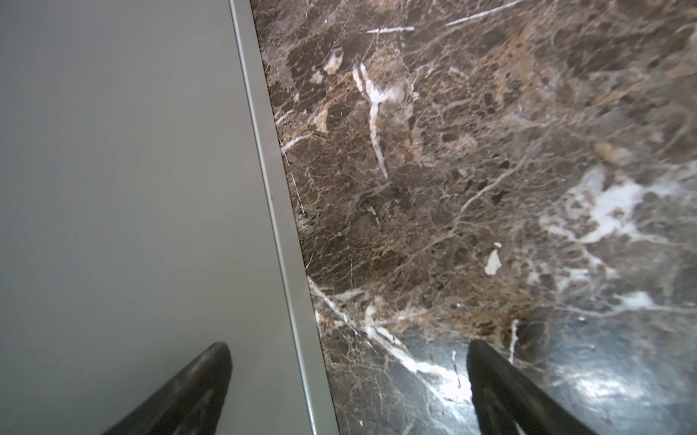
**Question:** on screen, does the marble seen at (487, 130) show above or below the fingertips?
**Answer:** Above.

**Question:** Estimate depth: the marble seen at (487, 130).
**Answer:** ~11.8cm.

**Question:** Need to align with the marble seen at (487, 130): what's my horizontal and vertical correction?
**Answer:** Right: 6.9cm, then up: 6.9cm.

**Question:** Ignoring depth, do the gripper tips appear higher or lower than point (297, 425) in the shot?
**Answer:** Higher.

